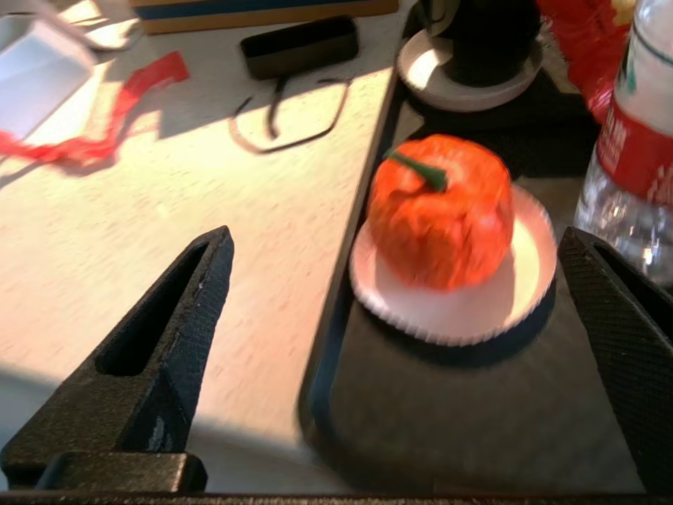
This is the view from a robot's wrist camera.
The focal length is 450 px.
lens-to-black tray at (472, 414) distance:
0.201 m
the white plate at (528, 280) depth value:
0.223 m
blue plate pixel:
not in view
